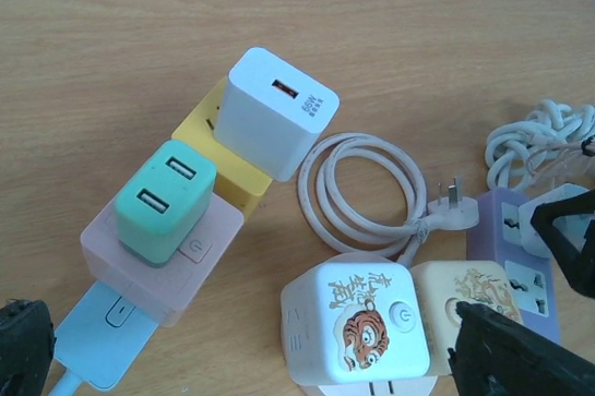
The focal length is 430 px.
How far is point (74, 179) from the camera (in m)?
0.294
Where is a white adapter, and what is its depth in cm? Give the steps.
Location: (277, 110)
Edges: (227, 85), (315, 142)
Span in the image = √((315 - 227)² + (142 - 85)²) = 105 px
Actual span ≈ 4.8 cm
Distance = focal length × actual span / span in the image = 430 × 4.8 / 105 = 19.7 cm
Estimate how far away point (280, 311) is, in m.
0.286
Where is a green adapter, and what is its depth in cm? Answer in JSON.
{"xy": [161, 203], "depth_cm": 16.3}
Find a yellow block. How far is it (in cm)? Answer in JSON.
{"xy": [241, 184], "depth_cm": 22.4}
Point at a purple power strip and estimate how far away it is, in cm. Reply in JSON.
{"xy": [494, 239], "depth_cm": 32.0}
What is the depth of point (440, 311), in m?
0.217
